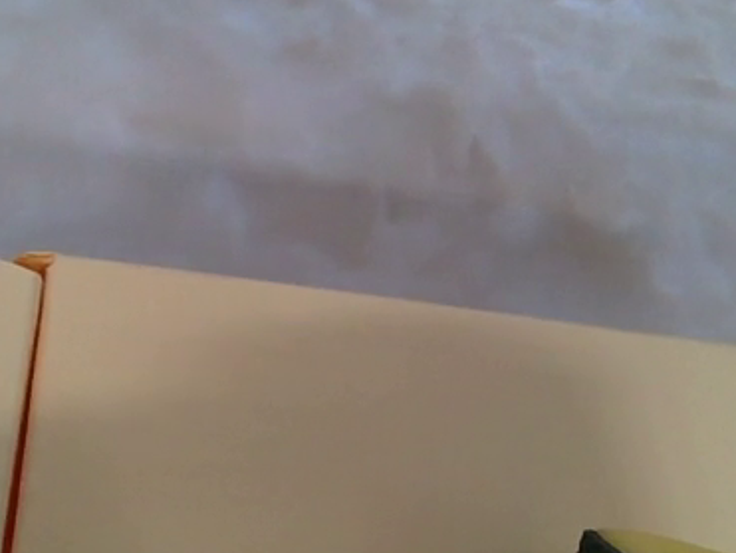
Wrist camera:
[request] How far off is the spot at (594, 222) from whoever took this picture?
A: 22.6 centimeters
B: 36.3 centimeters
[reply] A
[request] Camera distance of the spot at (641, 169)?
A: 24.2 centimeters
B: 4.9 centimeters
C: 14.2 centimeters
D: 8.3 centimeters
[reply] A
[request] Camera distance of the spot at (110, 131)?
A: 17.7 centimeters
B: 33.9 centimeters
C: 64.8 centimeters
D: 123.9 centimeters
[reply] A
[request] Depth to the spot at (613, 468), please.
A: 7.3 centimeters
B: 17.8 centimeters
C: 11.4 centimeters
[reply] C
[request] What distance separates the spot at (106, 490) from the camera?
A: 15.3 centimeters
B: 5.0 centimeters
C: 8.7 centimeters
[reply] C
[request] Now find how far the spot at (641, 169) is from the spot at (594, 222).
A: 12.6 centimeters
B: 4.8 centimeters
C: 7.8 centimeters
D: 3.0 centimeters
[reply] D
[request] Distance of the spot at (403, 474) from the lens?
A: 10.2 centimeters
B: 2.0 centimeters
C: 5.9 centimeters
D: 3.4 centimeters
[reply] A
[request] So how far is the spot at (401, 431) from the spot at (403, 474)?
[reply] 0.6 centimeters
